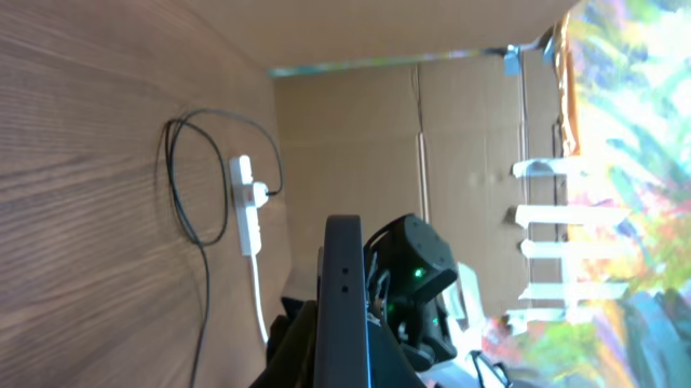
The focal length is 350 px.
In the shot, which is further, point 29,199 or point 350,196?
point 350,196

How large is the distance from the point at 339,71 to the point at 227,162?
0.525 m

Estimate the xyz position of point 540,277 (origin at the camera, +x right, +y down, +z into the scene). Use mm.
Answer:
(603, 258, 1083)

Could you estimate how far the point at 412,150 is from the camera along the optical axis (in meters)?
1.069

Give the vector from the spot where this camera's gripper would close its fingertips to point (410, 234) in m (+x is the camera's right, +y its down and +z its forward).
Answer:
(0.056, 0.000, 0.206)

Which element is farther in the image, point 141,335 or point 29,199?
point 141,335

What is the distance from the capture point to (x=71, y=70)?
346mm

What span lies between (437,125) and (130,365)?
3.063 ft

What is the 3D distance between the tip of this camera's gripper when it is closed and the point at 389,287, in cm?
22.0

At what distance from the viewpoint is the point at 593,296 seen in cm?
107.9

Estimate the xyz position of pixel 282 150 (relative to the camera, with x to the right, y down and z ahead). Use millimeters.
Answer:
(-201, -139, 1102)

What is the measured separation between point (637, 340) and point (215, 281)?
4.180 ft

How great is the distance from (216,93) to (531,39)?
0.845m

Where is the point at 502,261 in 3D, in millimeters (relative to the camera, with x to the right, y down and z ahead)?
(485, 208, 1086)

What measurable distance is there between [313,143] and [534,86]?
67.7 centimetres

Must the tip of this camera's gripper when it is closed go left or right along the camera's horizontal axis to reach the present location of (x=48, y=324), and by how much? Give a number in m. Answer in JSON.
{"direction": "left", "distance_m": 0.256}

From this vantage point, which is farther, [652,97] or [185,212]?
[652,97]

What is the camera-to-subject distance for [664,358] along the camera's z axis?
3.581 feet

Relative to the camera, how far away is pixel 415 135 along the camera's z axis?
41.88 inches

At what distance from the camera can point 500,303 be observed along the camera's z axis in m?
1.104

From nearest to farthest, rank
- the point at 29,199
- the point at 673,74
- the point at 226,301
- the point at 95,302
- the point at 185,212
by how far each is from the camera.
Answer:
1. the point at 29,199
2. the point at 95,302
3. the point at 185,212
4. the point at 226,301
5. the point at 673,74

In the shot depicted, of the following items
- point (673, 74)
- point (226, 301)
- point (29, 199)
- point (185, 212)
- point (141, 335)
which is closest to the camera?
point (29, 199)

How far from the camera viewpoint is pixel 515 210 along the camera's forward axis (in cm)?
106.4

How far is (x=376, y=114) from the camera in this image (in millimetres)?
1067

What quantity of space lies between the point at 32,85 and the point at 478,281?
3.665 feet

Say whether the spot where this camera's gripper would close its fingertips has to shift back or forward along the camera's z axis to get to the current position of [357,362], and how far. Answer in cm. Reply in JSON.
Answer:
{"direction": "back", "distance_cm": 2.8}

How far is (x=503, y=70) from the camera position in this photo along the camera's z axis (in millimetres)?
1022
